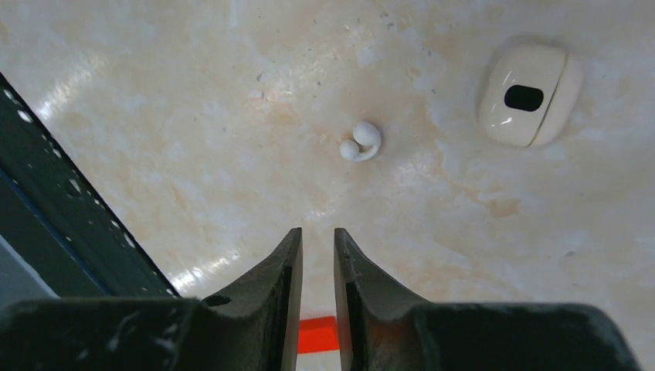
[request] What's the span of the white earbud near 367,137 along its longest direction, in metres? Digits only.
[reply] 0.026
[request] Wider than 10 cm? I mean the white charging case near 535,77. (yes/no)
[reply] no
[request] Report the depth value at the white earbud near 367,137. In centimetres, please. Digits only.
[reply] 21.1
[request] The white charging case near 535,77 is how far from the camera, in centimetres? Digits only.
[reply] 17.2
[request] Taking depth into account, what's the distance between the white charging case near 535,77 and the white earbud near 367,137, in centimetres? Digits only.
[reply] 9.5
